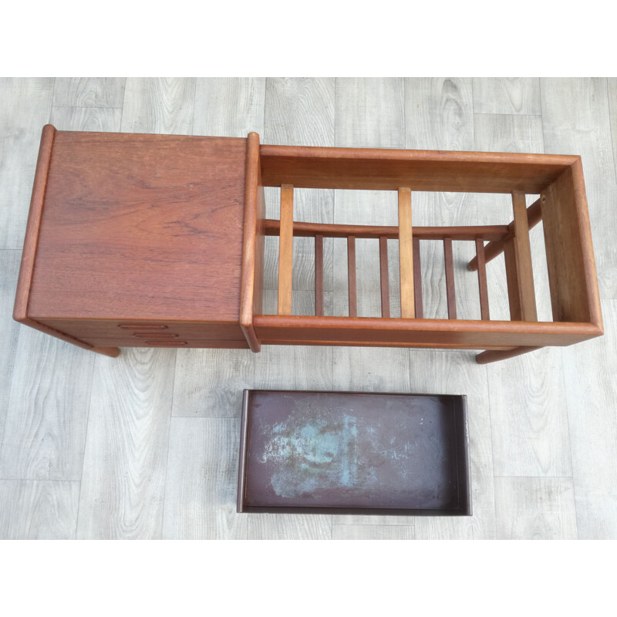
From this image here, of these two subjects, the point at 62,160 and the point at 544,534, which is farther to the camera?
the point at 544,534

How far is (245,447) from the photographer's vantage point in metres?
1.22

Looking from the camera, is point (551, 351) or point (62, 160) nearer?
point (62, 160)

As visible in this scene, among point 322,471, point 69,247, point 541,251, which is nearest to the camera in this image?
point 69,247

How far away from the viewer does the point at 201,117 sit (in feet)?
5.21

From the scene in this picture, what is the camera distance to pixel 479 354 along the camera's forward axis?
4.59 feet

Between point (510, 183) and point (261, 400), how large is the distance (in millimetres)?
909

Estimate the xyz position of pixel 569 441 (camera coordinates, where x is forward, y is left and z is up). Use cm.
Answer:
(138, -86, -44)

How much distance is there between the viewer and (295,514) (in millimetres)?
1321

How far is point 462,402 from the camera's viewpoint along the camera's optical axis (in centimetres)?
122

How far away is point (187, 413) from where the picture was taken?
1367 mm

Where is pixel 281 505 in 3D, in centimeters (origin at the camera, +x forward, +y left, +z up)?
(122, 8, -58)

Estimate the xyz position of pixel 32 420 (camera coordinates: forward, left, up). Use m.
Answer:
(1.35, 0.89, -0.36)

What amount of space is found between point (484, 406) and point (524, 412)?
0.13m

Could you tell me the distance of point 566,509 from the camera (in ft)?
4.38

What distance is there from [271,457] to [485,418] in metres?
0.72

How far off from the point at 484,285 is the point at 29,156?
1.62 meters

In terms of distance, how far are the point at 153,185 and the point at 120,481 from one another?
0.94 m

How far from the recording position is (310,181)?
104 centimetres

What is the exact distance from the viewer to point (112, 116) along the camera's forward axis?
1.58m

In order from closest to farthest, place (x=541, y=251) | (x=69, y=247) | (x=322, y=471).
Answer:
1. (x=69, y=247)
2. (x=322, y=471)
3. (x=541, y=251)

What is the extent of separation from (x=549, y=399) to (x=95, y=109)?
1.93 metres

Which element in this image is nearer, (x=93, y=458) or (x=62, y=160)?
(x=62, y=160)
